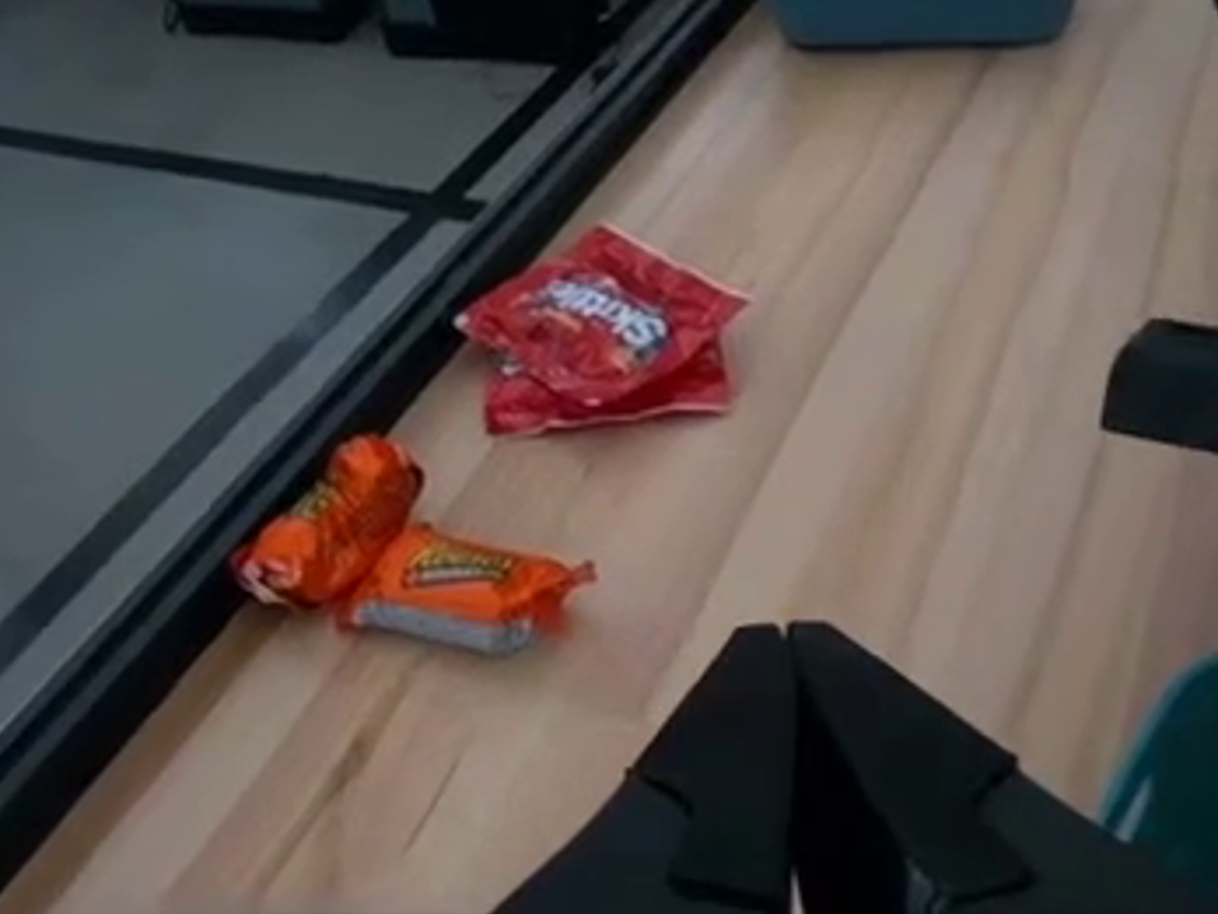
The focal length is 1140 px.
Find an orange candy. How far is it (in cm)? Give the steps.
Location: (302, 562)
Edges: (264, 602), (407, 453)
Span in pixels = sqrt((407 - 264)**2 + (602 - 453)**2) = 207 px
Physical span ~ 6.0 cm
Depth = focal length * physical span / span in pixels = 1140 * 6.0 / 207 = 33.0 cm
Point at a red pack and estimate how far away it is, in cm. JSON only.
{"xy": [607, 313], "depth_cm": 38.5}
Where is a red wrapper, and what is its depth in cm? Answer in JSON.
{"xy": [530, 407], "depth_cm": 37.8}
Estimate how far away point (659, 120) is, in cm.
51.6
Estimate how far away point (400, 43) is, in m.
2.651
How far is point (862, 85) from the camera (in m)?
0.514
